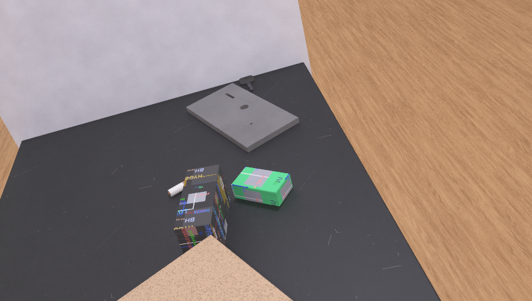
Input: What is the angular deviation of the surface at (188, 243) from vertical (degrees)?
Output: 0°
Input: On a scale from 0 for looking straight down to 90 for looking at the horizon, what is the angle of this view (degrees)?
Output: 56°
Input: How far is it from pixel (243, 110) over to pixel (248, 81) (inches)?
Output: 4.3 inches
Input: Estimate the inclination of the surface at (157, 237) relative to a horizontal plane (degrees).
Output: 0°
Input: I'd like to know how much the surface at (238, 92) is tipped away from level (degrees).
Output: 0°
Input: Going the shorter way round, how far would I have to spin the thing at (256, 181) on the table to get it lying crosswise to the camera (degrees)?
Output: 29°
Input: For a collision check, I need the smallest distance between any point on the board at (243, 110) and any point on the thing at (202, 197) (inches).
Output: 3.9 inches
